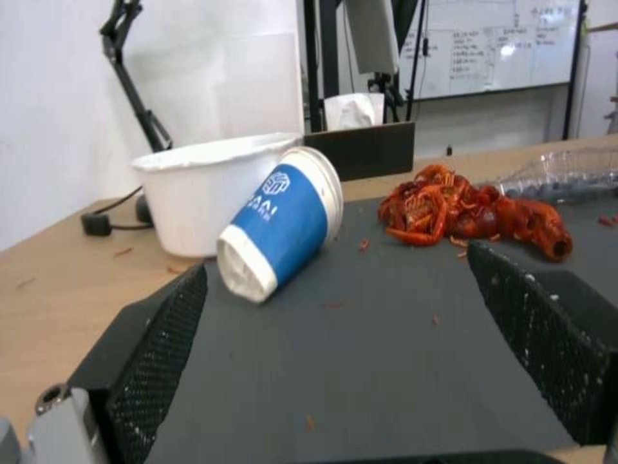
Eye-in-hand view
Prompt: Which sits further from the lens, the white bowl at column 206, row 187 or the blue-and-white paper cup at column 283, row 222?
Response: Ranking the blue-and-white paper cup at column 283, row 222 and the white bowl at column 206, row 187 by depth, the farther comes out as the white bowl.

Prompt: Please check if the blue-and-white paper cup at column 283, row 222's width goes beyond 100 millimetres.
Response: no

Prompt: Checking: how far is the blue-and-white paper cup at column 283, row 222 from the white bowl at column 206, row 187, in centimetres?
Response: The blue-and-white paper cup at column 283, row 222 and the white bowl at column 206, row 187 are 10.3 centimetres apart.

